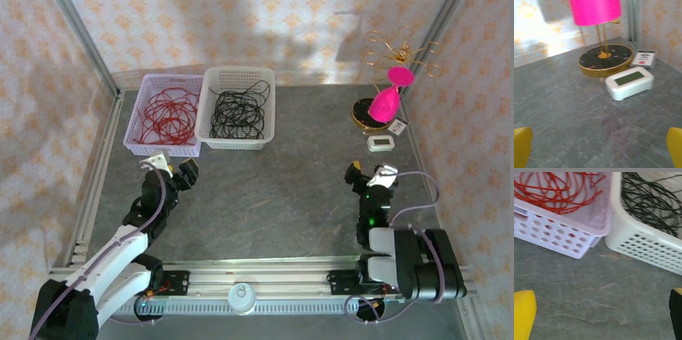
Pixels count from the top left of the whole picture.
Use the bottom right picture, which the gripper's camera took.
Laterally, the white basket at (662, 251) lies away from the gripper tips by 8.9 cm to the right.
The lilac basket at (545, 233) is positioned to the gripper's left.
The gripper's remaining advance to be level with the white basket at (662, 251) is 16.0 cm.
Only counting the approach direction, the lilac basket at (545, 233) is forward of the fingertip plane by 14.0 cm.
